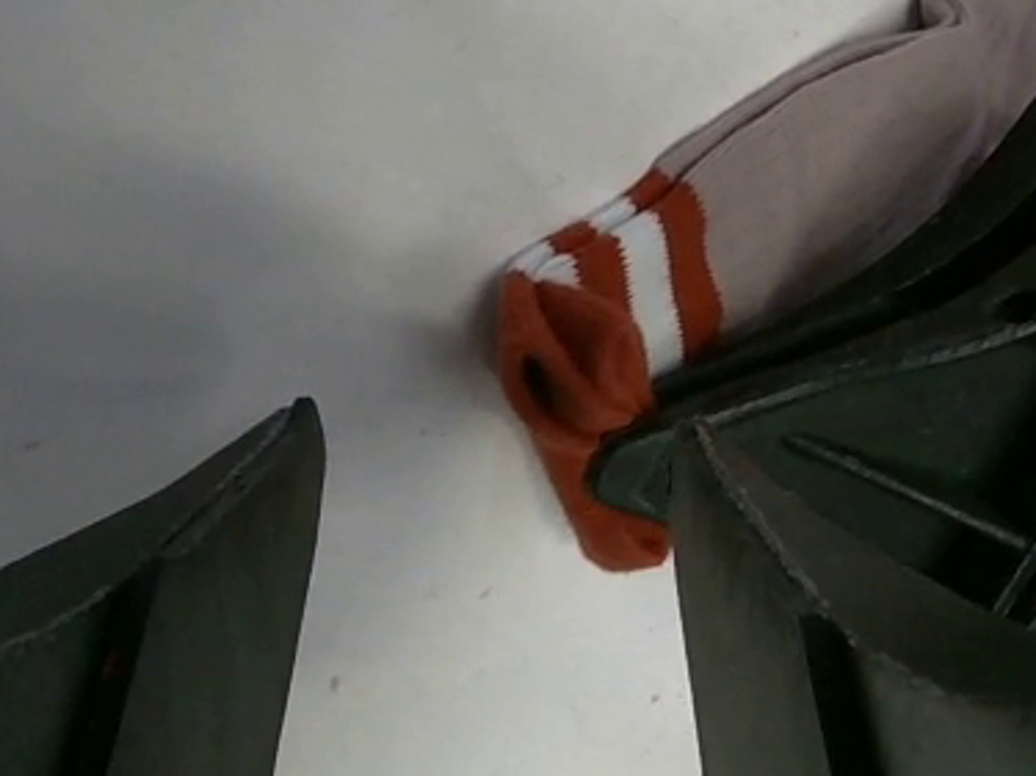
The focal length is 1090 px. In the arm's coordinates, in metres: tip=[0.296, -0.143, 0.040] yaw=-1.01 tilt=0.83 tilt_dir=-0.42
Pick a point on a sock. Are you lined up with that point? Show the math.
Sock: at (791, 191)
Spot straight below the gripper: (365, 351)
Error right in the image ≈ 0.097 m
Error up in the image ≈ 0.006 m
Image right, in the arm's axes = (cos(yaw), sin(yaw)) = (cos(-1.01), sin(-1.01)) = (0.532, -0.847)
Image up, in the arm's axes = (-sin(yaw), cos(yaw)) = (0.847, 0.532)
Move = error right × image right + error up × image up = 0.097 × (0.532, -0.847) + 0.006 × (0.847, 0.532) = (0.057, -0.079) m
Target = tip + move = (0.296, -0.143) + (0.057, -0.079) = (0.353, -0.222) m
Distance to move = √(0.057² + (-0.079)²) = 0.097 m
Lined up (within 0.02 m)? 0.097 ≥ 0.02, so no
